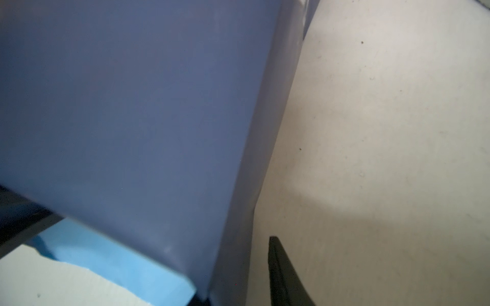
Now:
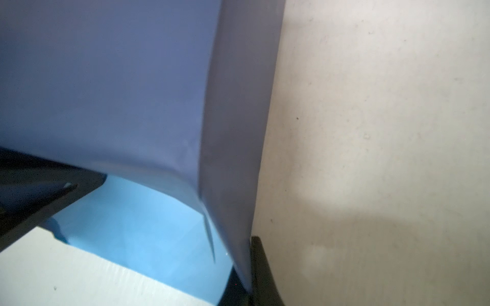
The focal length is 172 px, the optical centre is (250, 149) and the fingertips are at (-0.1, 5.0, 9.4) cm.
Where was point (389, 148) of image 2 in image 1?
[380, 187]
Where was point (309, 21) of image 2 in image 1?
[317, 58]
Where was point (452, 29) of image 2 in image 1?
[441, 87]
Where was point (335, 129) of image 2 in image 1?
[334, 164]
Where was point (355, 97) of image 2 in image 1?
[354, 136]
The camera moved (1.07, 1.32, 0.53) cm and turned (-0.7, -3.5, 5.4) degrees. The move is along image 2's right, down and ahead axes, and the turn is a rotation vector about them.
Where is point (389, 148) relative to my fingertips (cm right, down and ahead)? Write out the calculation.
Match in image 1: (380, 187)
Lens distortion: small
Corrected for the turn = (380, 187) rotated by (0.7, 3.5, -5.4) degrees = (400, 173)
Disparity in y = 173 - 148 = 25 px
Pixels from centre = 173 - 149 = 24 px
Depth = (focal length * move down - pixels from centre * move ahead) / disparity = (172 * 1.32 - 24 * 0.53) / 25 = (227.04 - 12.72) / 25 = 214.32 / 25 = 8.6 cm
Right of the camera = (x - centre x) * depth / focal length = (389 - 250) * 8.6 / 172 = 6.9 cm
Down from the camera = (y - centre y) * depth / focal length = (148 - 149) * 8.6 / 172 = 0.0 cm
Offset = (right, down, depth) - fingertips = (6.9, 0.0, 8.6) - (-0.1, 5.0, 9.4) = (7.0, -5.0, -0.8) cm
Would the fingertips close on that exact spot? no
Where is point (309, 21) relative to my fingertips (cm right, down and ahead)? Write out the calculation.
Match in image 1: (317, 58)
Lens distortion: small
Corrected for the turn = (317, 58) rotated by (0.7, 3.5, -5.4) degrees = (321, 46)
Disparity in y = 46 - 21 = 25 px
Pixels from centre = 46 - 149 = -103 px
Depth = (focal length * move down - pixels from centre * move ahead) / disparity = (172 * 1.32 - (-103) * 0.53) / 25 = (227.04 - (-54.59)) / 25 = 281.63 / 25 = 11.3 cm
Right of the camera ~ 3.9 cm
Down from the camera ~ -7.9 cm
Offset = (right, down, depth) - fingertips = (3.9, -7.9, 11.3) - (-0.1, 5.0, 9.4) = (4.0, -12.9, 1.9) cm
Would the fingertips close on that exact spot? no
